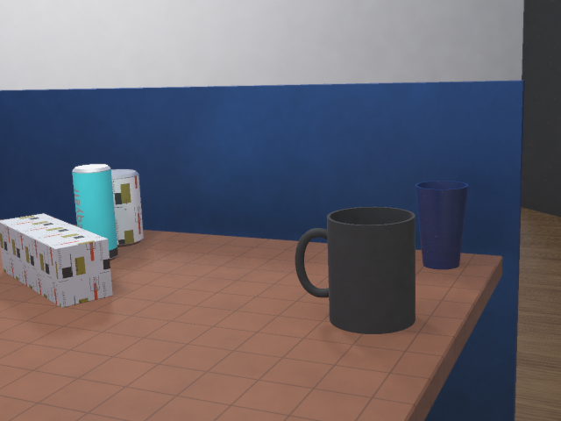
Relative to the mug seen at [366, 268], how far back does pixel [81, 242] sit, in centimeters?
=> 13.9
Relative to pixel [425, 287], how far back does pixel [375, 36] sit, in centimeters?
=> 350.2
Relative to pixel [234, 323], how far back does the cup seen at [441, 222] sit, in centimeters?
=> 14.6
